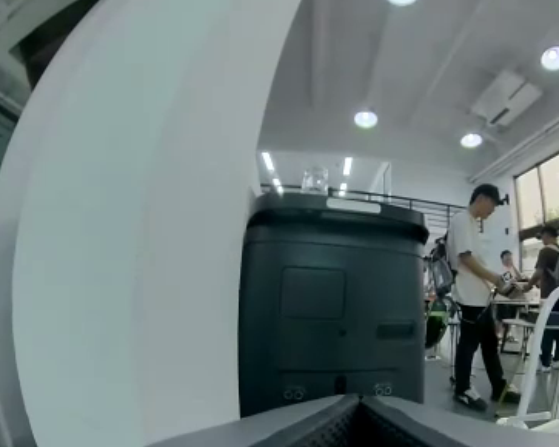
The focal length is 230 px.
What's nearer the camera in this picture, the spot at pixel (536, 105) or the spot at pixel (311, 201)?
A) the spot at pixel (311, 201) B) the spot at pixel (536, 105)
A)

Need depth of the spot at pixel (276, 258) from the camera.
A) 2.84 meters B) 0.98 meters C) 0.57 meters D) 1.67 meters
C)

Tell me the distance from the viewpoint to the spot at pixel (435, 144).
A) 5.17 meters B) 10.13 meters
A)

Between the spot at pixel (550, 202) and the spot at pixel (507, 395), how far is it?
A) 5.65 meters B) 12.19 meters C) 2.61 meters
A)

